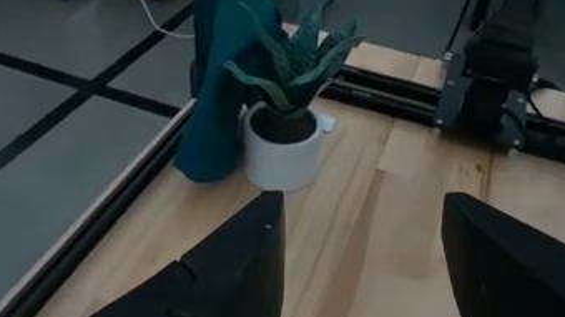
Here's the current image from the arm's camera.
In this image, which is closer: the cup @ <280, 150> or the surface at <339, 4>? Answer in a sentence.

It looks like the cup @ <280, 150> is nearer.

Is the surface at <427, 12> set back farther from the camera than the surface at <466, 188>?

Yes.

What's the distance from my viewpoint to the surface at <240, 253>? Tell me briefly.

Roughly 7.8 cm from the viewpoint.

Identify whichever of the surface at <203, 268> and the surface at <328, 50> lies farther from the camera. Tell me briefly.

Farther: the surface at <328, 50>

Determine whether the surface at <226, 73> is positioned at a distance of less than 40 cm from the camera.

No.

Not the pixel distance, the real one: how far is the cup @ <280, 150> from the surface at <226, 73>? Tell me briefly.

Around 11.5 cm.

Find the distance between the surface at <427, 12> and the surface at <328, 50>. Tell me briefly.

Straight line: 275.6 cm.

